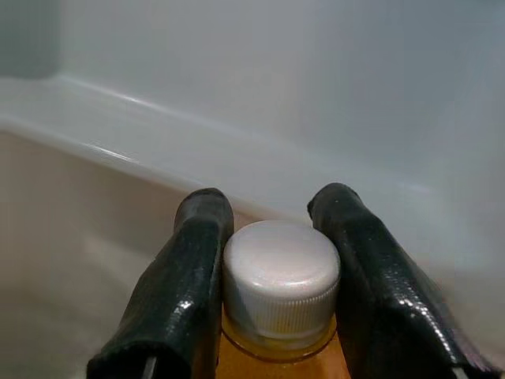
The white cap at (281, 266) has a depth from the camera of 7 cm.
